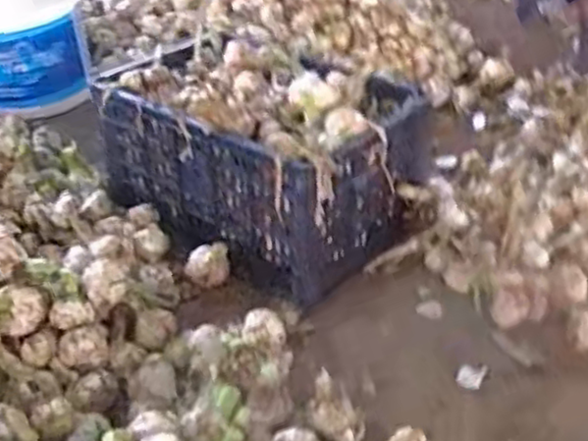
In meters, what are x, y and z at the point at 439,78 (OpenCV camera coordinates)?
(0.315, -0.307, 1.541)

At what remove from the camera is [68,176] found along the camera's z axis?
1.237 meters

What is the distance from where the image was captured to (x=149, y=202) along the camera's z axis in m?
1.125

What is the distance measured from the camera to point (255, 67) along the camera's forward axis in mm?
1095

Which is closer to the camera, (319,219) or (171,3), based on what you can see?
(319,219)

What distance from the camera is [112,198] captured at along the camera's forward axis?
1131mm

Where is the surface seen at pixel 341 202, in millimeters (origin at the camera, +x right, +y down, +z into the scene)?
(66, -24, 985)

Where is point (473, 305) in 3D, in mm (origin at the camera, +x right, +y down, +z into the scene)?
(253, 121, 995)

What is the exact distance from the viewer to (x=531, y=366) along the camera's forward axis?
0.900 m

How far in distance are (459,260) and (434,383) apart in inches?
7.63

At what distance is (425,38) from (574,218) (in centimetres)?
74.8

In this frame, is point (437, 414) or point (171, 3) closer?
point (437, 414)

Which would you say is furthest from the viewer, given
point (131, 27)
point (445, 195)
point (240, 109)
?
point (131, 27)

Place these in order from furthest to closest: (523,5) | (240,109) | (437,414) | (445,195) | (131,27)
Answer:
(131,27) → (523,5) → (445,195) → (240,109) → (437,414)

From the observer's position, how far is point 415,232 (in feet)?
3.580

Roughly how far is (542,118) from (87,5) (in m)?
1.134

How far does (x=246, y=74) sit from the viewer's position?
41.28 inches

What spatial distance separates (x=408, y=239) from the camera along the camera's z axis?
1.080 m

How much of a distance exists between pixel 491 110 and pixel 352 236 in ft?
1.925

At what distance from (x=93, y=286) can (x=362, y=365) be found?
1.188ft

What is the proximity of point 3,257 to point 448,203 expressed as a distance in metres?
0.625

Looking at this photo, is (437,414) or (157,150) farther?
(157,150)

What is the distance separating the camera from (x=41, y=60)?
1.461m
